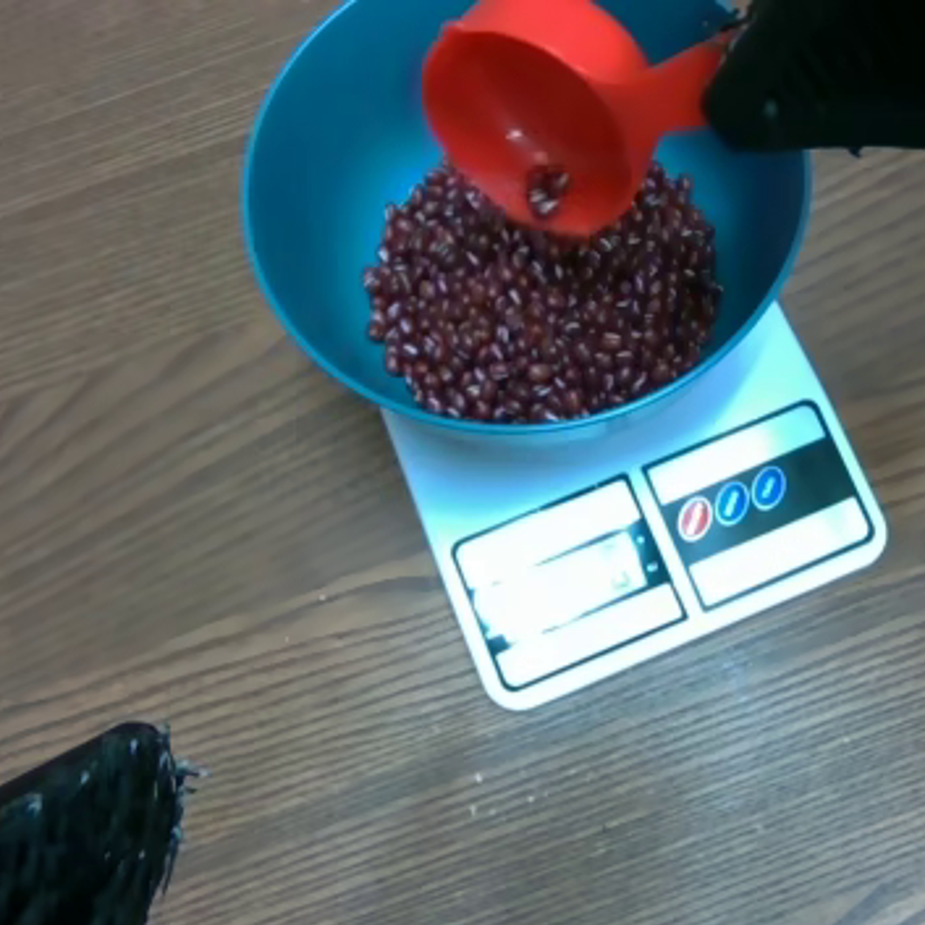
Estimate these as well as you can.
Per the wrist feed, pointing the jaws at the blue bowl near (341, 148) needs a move up.
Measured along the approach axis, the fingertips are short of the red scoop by 15.9 centimeters.
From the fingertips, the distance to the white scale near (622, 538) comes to 20.6 centimeters.
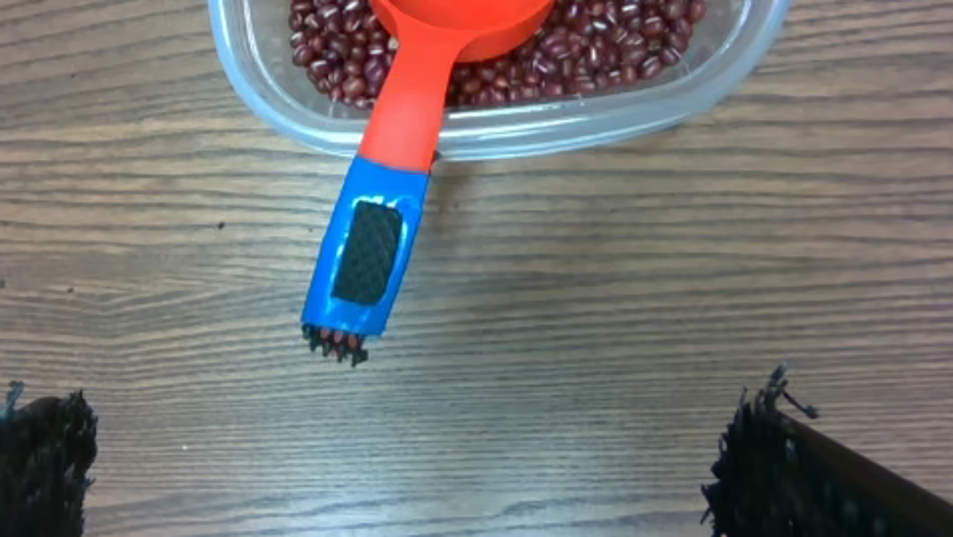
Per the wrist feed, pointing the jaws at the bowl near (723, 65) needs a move up.
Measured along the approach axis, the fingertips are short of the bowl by 9.9 centimeters.
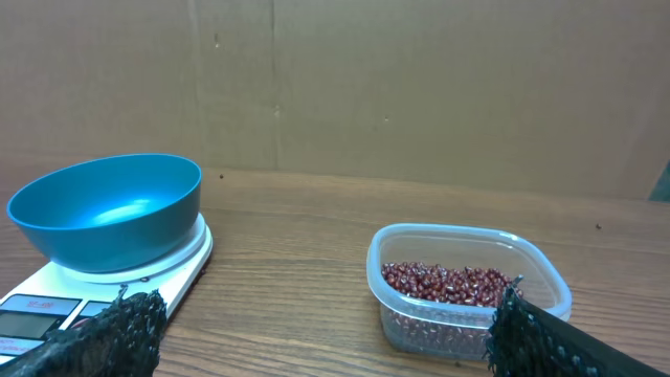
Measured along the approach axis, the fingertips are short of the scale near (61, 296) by 16.6 centimeters.
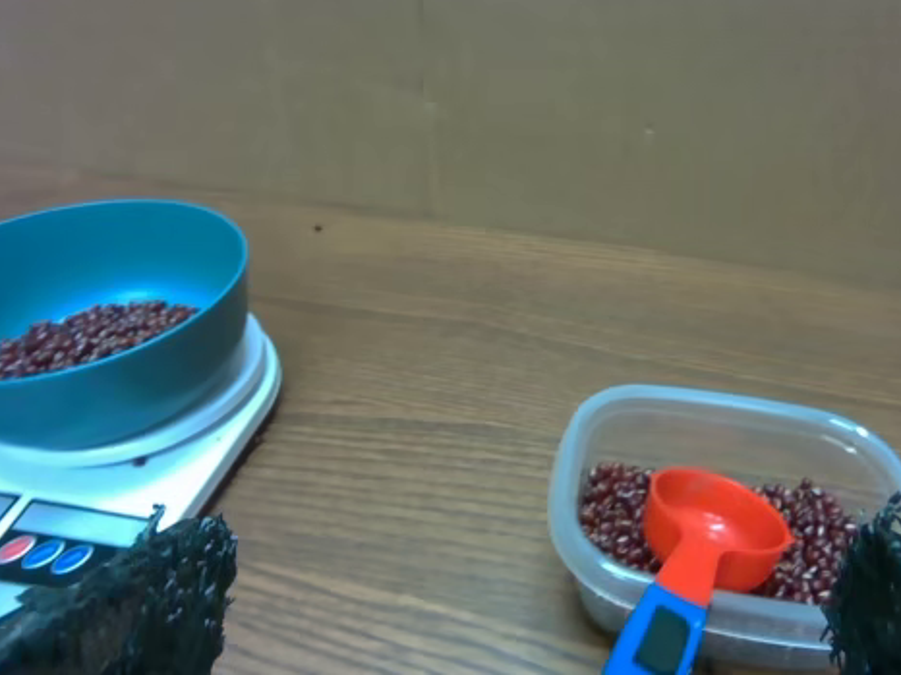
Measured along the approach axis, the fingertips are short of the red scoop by 17.6 centimeters.
